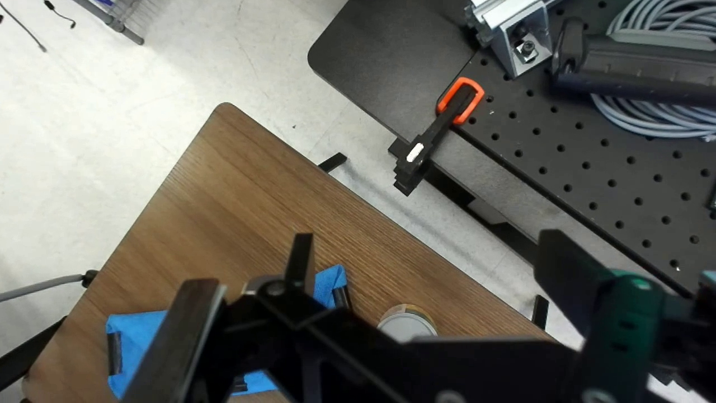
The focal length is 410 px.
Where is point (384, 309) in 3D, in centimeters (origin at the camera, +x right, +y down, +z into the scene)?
(2.9, 11.8, 45.5)

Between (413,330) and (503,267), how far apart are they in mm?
838

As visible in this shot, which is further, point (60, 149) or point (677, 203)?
point (60, 149)

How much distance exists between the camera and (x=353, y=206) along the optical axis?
0.473 meters

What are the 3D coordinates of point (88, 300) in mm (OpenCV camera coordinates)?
(-333, 121, 509)

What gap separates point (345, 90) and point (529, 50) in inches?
7.00

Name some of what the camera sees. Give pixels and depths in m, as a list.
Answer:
- cylindrical can [405, 327]: 0.391 m
- black perforated board [626, 184]: 0.358 m
- black clamp [433, 134]: 0.363 m

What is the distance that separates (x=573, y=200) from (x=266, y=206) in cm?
32.6

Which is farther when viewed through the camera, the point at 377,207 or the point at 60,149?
the point at 60,149

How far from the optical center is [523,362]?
3.46 inches

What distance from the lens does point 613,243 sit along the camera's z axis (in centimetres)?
36.2

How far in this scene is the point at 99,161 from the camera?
1.398m

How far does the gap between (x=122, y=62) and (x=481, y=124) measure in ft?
4.736

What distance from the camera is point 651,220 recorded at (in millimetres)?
351

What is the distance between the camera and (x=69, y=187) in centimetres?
140.9

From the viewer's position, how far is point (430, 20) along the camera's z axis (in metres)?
0.418

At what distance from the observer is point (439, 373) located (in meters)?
0.075

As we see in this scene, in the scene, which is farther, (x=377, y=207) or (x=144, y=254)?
(x=377, y=207)
